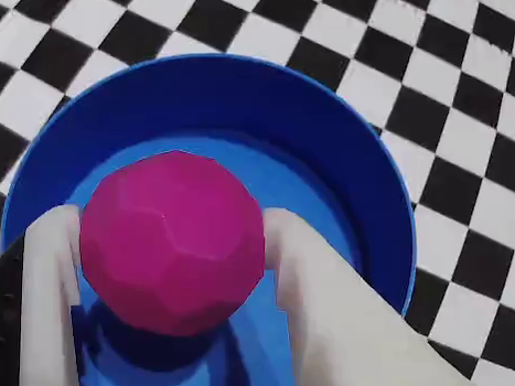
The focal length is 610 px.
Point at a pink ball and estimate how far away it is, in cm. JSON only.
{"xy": [173, 239], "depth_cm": 10.3}
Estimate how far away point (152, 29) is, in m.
0.212
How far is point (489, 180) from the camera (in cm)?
18.7
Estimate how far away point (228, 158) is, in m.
0.188
